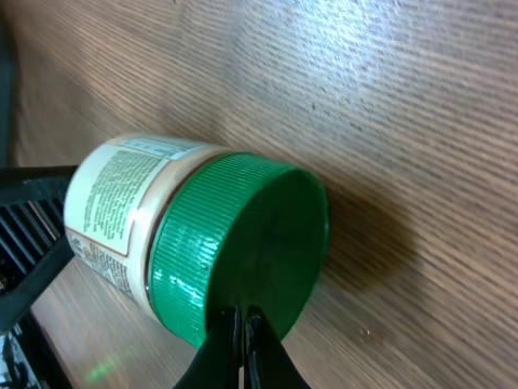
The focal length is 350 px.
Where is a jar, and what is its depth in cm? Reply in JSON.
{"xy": [198, 216], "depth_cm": 9.3}
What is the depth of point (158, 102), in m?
0.190
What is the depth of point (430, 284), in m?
0.112
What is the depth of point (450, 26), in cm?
9.6
